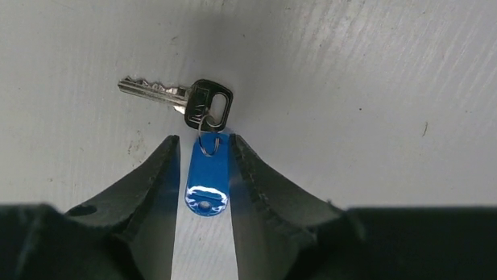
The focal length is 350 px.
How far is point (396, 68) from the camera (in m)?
0.146
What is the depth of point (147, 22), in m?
0.152
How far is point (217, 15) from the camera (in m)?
0.148
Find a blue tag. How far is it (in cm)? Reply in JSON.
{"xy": [207, 190], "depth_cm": 14.2}
